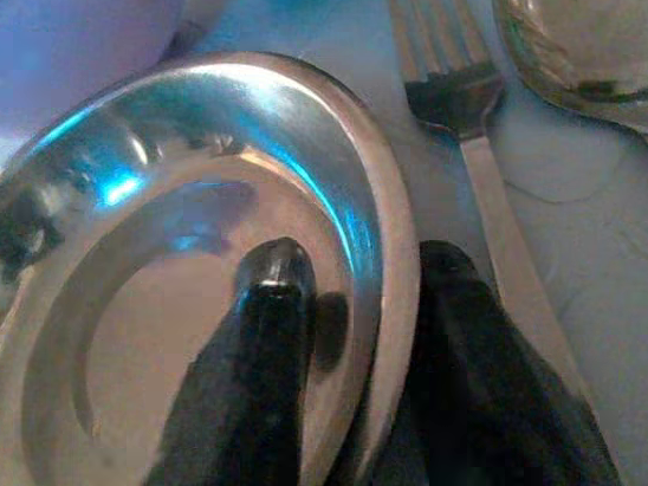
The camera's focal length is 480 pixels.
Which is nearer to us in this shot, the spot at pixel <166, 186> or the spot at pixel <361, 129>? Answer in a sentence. Depth-wise, of the spot at pixel <166, 186> and the spot at pixel <361, 129>, the nearer is the spot at pixel <361, 129>.
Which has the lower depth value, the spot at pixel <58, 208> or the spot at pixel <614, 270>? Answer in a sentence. Of the two, the spot at pixel <58, 208> and the spot at pixel <614, 270>, the one nearest the camera is the spot at pixel <614, 270>.
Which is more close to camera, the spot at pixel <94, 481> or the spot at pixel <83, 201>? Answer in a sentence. Between the spot at pixel <94, 481> and the spot at pixel <83, 201>, the one more in the foreground is the spot at pixel <94, 481>.
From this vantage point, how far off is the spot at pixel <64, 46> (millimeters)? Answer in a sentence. Along the camera's viewing axis, the spot at pixel <64, 46> is 138 millimeters out.
